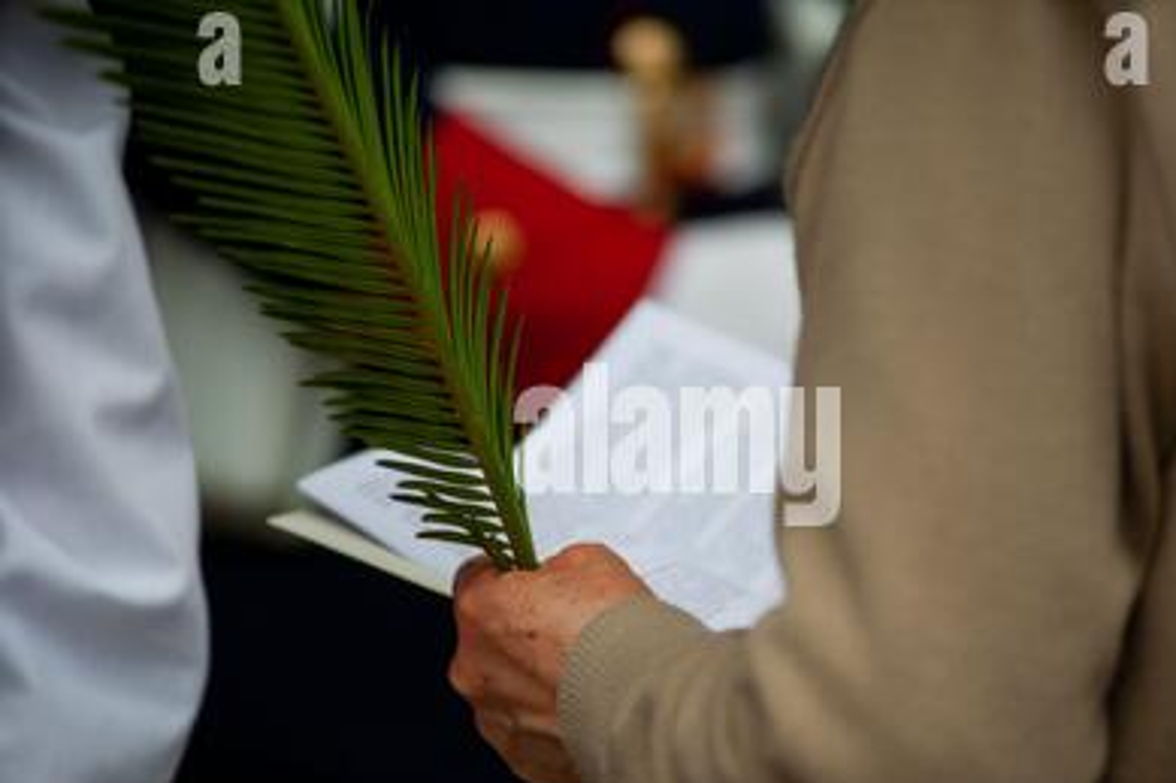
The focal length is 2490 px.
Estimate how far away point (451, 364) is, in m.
1.130
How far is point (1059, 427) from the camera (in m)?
0.956
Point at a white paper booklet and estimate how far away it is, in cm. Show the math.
Position in the image: (639, 527)
Opposite edges: (270, 521), (772, 461)
Apparent size = √((772 - 270)² + (521 - 461)²) = 506 px
Real size ≈ 24.0 cm
Depth = focal length × real size / apparent size = 2490 × 24.0 / 506 = 118.1 cm
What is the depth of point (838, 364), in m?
0.971
